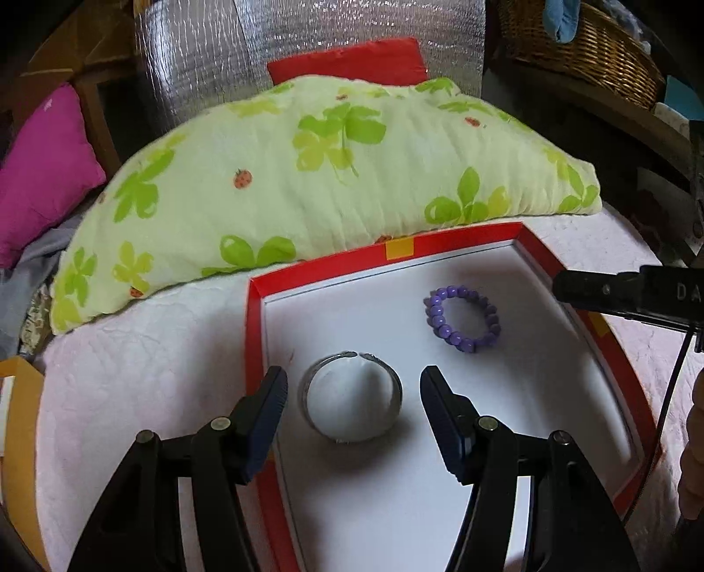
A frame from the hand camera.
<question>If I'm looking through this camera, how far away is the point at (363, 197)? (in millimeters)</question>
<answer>It's about 235 millimeters away.</answer>
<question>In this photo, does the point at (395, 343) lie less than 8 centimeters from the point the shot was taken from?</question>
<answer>No</answer>
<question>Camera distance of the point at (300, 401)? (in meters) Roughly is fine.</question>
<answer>The camera is 0.16 meters from the point at (300, 401).</answer>
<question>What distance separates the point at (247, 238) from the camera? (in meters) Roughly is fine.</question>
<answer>The depth is 0.22 meters.</answer>
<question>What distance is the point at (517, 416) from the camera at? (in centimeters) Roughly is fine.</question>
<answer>Maybe 14 centimeters.</answer>
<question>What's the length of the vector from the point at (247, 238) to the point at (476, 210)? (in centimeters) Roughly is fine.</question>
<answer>approx 23 centimeters</answer>
